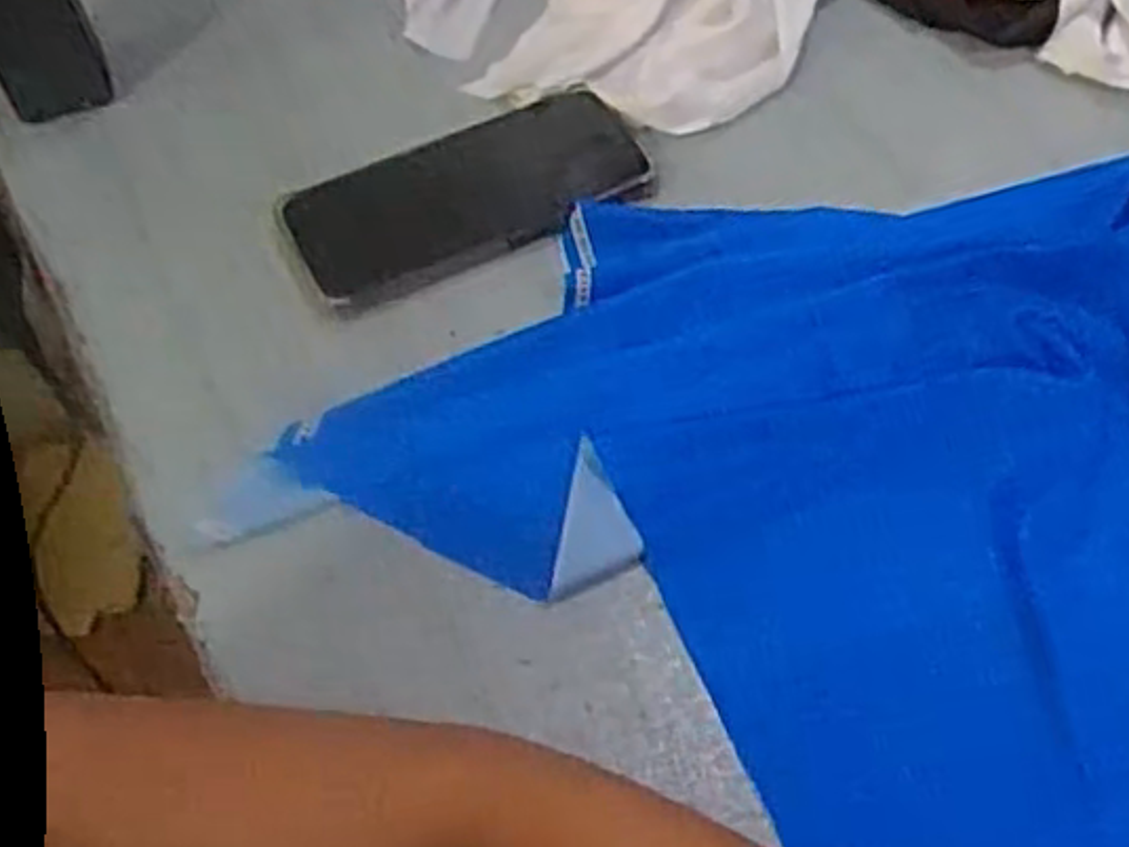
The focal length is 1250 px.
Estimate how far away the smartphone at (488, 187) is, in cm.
60.8
